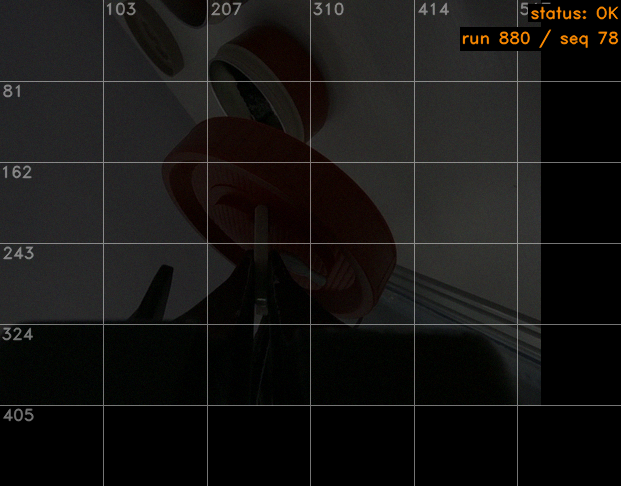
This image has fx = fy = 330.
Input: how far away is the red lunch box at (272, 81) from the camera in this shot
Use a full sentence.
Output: The z-distance from the camera to the red lunch box at (272, 81) is 0.255 metres.
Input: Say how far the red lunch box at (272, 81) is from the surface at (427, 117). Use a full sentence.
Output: The vector from the red lunch box at (272, 81) to the surface at (427, 117) has a length of 0.115 metres.
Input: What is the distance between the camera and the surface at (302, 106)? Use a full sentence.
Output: The camera sees the surface at (302, 106) at a depth of 0.269 metres.
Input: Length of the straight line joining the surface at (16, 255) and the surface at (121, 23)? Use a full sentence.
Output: From the surface at (16, 255) to the surface at (121, 23) it is 0.491 metres.
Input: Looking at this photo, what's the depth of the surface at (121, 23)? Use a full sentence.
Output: From the lens, the surface at (121, 23) is about 0.601 metres away.
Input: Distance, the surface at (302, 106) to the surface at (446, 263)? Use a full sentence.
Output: The estimated distance from the surface at (446, 263) to the surface at (302, 106) is 0.218 metres.
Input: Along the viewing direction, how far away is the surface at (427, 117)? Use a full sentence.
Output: The estimated depth of the surface at (427, 117) from the camera is 0.224 metres.
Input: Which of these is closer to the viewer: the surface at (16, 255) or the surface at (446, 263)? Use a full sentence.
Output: Comparing the surface at (16, 255) with the surface at (446, 263), the nearer to the camera is the surface at (446, 263).
